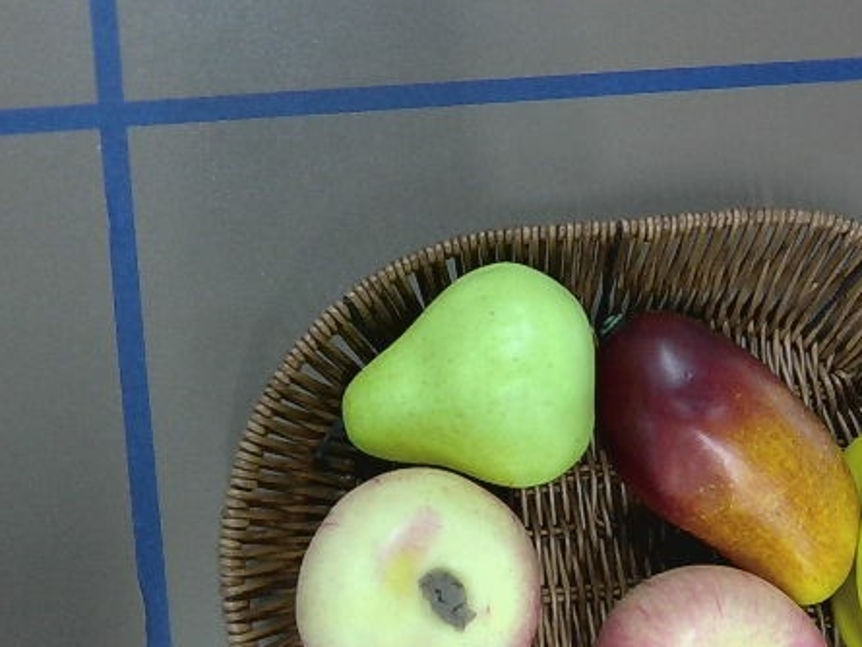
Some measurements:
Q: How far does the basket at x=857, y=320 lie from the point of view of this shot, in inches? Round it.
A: Around 14 inches.
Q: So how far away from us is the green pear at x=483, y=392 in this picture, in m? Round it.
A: I'd estimate 0.28 metres.
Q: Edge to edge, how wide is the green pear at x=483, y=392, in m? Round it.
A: That'd be about 0.07 metres.
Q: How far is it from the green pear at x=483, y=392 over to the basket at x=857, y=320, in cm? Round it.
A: I get 17 centimetres.
